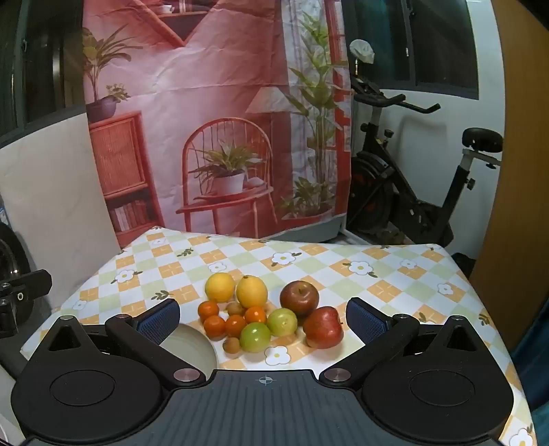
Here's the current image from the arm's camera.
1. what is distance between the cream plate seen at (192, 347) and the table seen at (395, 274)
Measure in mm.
427 mm
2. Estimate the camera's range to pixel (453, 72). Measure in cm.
91 cm
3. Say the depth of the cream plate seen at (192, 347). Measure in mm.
371 mm
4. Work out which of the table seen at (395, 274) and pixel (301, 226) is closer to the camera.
the table seen at (395, 274)
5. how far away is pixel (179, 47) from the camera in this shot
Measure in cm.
72 cm
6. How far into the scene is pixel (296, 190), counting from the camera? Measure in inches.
49 in
